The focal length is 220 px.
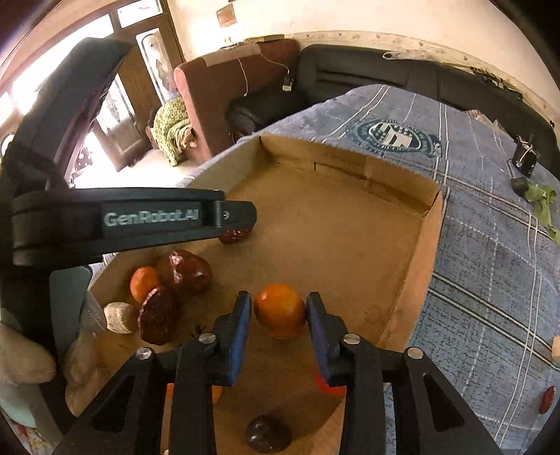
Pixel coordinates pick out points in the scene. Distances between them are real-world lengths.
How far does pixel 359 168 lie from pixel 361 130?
14.5 cm

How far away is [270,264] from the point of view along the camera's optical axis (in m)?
0.162

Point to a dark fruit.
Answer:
[268,435]

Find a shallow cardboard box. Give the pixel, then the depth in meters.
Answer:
[424, 252], 0.123 meters

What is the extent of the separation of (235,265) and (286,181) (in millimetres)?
105

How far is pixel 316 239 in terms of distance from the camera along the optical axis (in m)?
0.168

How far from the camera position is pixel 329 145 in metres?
0.188

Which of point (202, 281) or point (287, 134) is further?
point (287, 134)

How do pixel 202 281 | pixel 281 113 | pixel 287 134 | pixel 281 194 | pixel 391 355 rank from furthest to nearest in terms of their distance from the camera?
pixel 281 113 > pixel 287 134 > pixel 281 194 > pixel 202 281 > pixel 391 355

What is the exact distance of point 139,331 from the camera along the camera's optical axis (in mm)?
140

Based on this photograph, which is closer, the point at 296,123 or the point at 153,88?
the point at 296,123

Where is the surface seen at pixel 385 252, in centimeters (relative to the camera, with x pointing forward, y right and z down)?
(15.1, 8.4, 0.8)

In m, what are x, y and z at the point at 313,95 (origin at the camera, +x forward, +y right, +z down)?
(1.176, 0.245, -0.975)

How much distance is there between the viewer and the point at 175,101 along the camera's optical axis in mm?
1490

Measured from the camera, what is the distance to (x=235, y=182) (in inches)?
8.89

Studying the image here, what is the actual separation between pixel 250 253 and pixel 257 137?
0.140 metres

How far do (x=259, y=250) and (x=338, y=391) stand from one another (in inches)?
4.63

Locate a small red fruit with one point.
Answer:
(547, 398)

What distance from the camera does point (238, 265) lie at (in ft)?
0.541

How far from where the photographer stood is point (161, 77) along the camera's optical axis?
2.024 m
